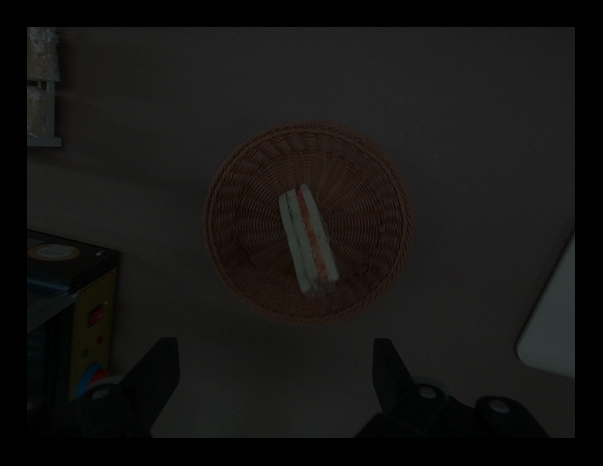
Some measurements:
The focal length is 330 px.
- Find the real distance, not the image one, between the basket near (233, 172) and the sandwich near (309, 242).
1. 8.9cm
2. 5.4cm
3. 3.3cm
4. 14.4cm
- 4.
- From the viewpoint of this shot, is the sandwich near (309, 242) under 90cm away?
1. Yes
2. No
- 1.
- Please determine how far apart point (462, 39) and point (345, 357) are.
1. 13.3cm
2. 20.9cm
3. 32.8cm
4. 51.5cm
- 4.
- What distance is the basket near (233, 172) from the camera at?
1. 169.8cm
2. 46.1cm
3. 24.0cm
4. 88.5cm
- 2.
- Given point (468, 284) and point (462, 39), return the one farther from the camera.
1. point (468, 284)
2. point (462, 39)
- 1.
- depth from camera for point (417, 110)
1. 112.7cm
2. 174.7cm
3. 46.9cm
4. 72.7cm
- 3.
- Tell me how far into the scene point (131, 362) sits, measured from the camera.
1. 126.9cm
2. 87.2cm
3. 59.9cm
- 3.
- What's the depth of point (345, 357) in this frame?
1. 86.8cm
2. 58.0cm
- 2.
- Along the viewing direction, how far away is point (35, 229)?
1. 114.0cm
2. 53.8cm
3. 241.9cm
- 2.
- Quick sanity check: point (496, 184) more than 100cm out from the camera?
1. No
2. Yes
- 1.
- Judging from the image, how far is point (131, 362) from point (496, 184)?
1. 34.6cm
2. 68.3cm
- 2.
